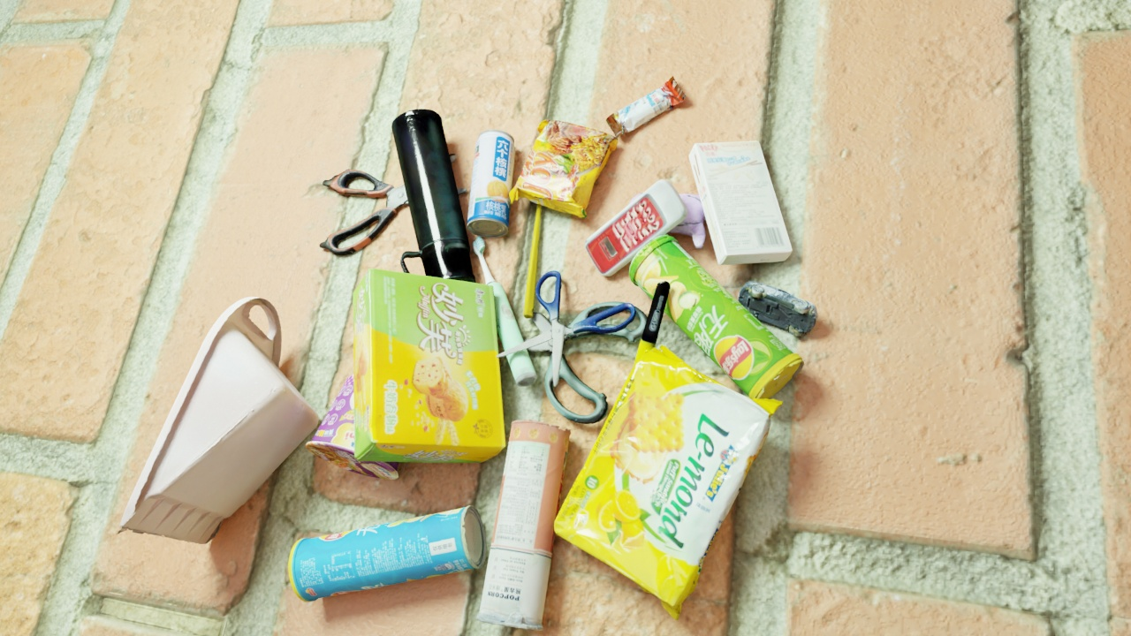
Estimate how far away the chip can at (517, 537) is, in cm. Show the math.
Opposite edges: (539, 422), (508, 626)
Physical span across the view ≈ 22.5 cm
Span in pixels = √((539 - 508)² + (626 - 422)²) = 206 px
Focal length ≈ 810 px
Distance from the camera = focal length · physical span / span in pixels = 810 · 22.5 / 206 = 88.5 cm
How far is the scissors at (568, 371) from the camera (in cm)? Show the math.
Opposite edges: (593, 304), (592, 424)
Physical span across the view ≈ 14.0 cm
Span in pixels = √((593 - 592)² + (424 - 304)²) = 120 px
Distance from the camera = focal length · physical span / span in pixels = 810 · 14.0 / 120 = 94.5 cm
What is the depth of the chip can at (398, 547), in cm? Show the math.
Opposite edges: (287, 573), (484, 535)
Physical span across the view ≈ 22.5 cm
Span in pixels = √((484 - 287)² + (573 - 535)²) = 201 px
Distance from the camera = focal length · physical span / span in pixels = 810 · 22.5 / 201 = 90.7 cm
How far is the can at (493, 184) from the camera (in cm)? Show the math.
Opposite edges: (495, 130), (486, 237)
Physical span across the view ≈ 13.9 cm
Span in pixels = √((495 - 486)² + (237 - 130)²) = 107 px
Distance from the camera = focal length · physical span / span in pixels = 810 · 13.9 / 107 = 105.2 cm
